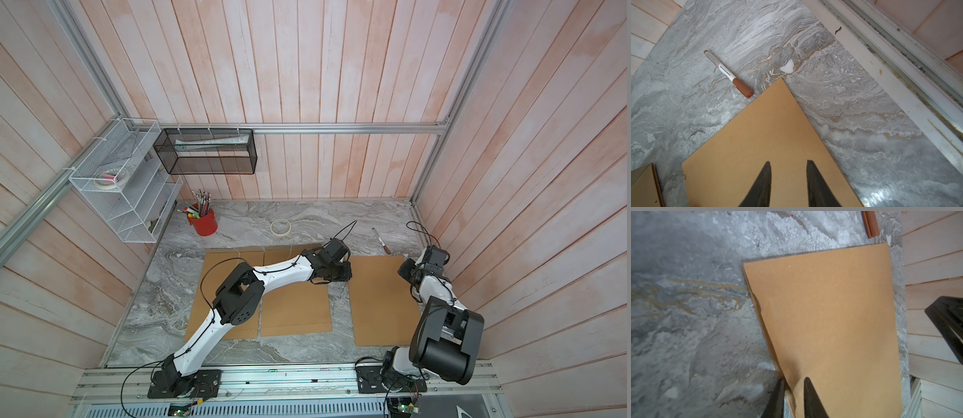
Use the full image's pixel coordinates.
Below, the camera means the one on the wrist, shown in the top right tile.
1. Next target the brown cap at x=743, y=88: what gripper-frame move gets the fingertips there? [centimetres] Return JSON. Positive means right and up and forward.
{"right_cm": -7.4, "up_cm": 2.4, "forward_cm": 10.9}
